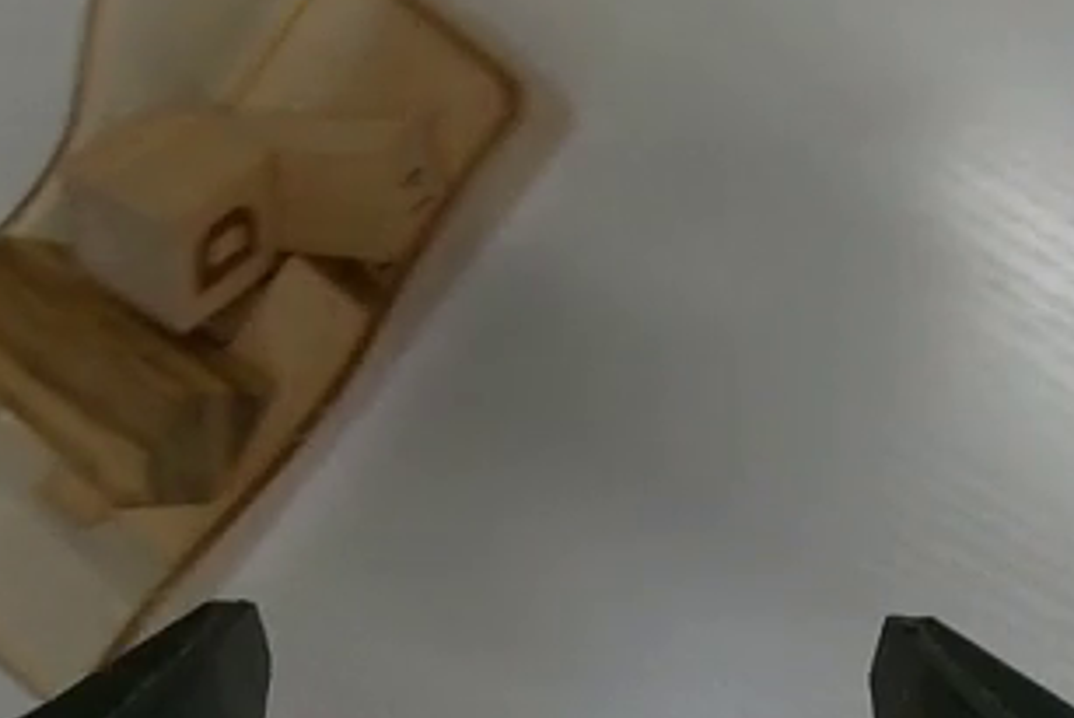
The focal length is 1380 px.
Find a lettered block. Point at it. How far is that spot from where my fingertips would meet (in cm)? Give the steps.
Where the fingertips would meet: at (559, 638), depth ≈ 14.9 cm
Lettered block: at (166, 194), depth ≈ 26.5 cm
Ahead = object depth − fingertip depth = 26.5 − 14.9 = 11.6 cm
Right of the fingertips ≈ -7.8 cm
Down from the fingertips ≈ -6.8 cm
Total distance = √(ahead² + right² + down²) = √(11.6² + (-7.8)² + (-6.8)²) = 15.5 cm
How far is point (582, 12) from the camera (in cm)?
30.0
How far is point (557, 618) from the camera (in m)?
0.326
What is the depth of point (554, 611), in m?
0.326
